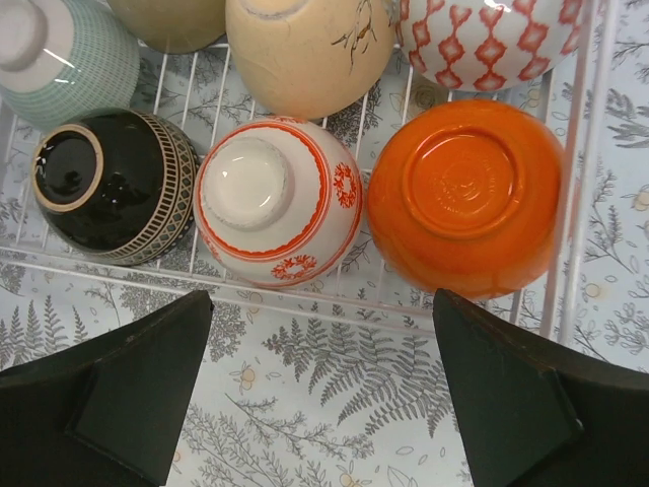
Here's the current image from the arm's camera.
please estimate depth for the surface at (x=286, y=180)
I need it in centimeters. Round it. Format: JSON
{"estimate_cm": 21}

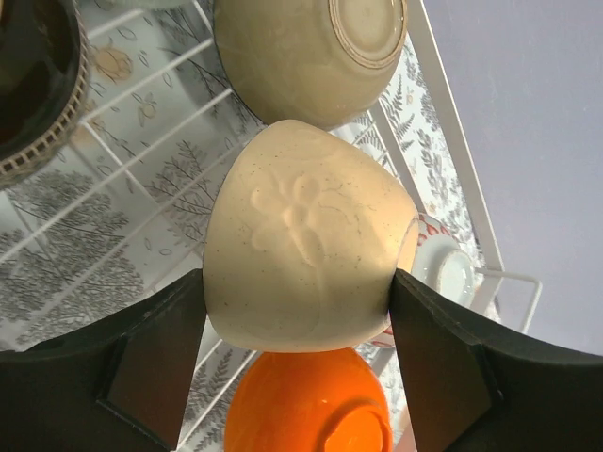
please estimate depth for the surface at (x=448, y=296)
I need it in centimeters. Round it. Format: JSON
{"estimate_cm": 26}

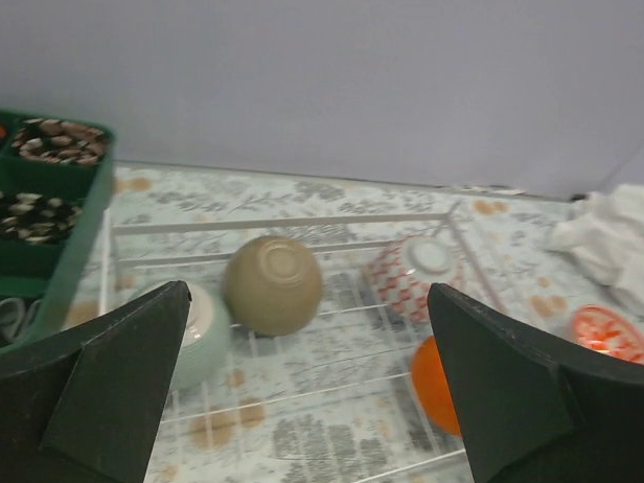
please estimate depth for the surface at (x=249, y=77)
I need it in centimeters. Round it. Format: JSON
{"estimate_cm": 55}

